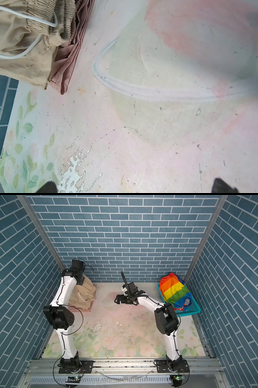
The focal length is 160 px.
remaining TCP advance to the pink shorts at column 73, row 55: 26.4 centimeters
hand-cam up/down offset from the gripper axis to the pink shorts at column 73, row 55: Up 1.3 centimeters
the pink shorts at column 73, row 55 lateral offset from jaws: Left 11.5 centimeters
